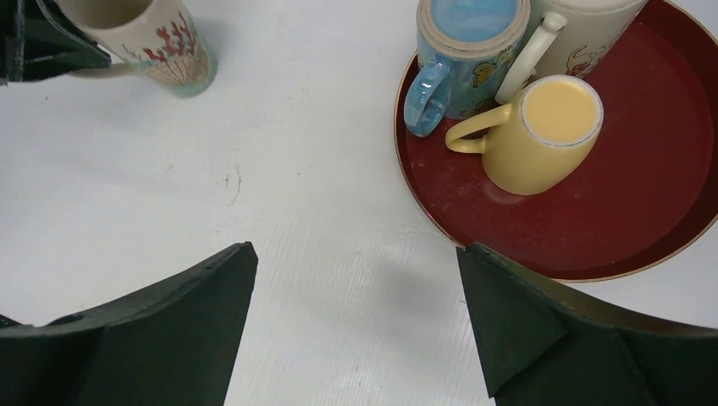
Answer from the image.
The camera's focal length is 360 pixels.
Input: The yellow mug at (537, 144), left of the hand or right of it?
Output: Looks like right.
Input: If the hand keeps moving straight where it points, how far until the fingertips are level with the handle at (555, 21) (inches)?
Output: Looks like 7.7 inches.
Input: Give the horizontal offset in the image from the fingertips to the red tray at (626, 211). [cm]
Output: Close to 25.3 centimeters to the right.
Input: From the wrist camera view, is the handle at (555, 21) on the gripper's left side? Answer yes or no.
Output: No.
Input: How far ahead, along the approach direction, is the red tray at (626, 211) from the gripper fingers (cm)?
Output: The red tray at (626, 211) is 12.2 centimeters ahead.
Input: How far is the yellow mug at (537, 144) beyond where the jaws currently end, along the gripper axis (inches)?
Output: About 4.5 inches, forward only.
